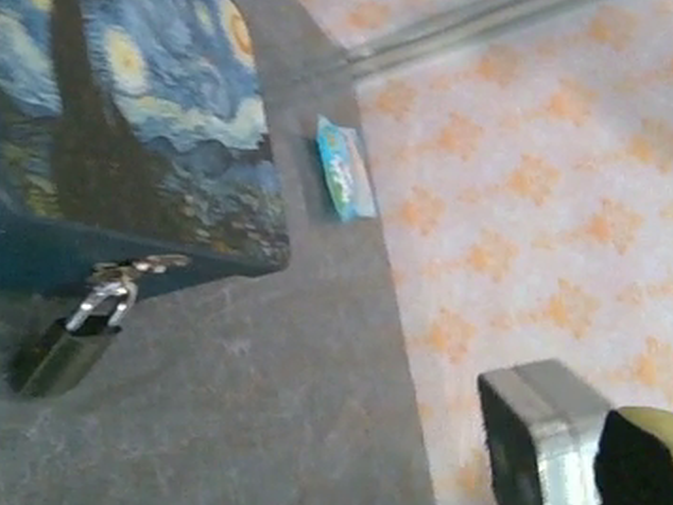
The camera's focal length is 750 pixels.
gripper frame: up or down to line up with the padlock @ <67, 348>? Down
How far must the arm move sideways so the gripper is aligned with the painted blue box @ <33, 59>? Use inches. 2.5 inches left
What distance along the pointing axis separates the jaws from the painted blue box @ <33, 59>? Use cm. Roughly 11.8 centimeters
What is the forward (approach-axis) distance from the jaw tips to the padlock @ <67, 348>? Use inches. Roughly 5.1 inches
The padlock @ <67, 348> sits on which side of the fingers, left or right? Left
